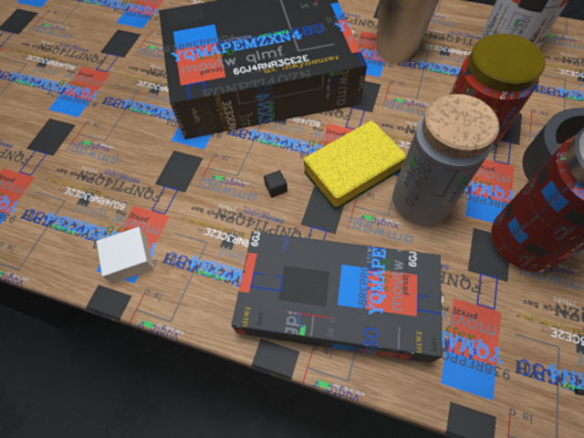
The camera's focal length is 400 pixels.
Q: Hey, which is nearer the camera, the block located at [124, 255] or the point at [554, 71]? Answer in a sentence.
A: Between the block located at [124, 255] and the point at [554, 71], the one closer to the camera is the block located at [124, 255].
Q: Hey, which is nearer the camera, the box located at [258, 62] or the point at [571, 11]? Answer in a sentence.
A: Between the box located at [258, 62] and the point at [571, 11], the one closer to the camera is the box located at [258, 62].
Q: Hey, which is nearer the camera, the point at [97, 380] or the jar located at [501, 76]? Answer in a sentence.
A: Between the point at [97, 380] and the jar located at [501, 76], the one closer to the camera is the jar located at [501, 76].
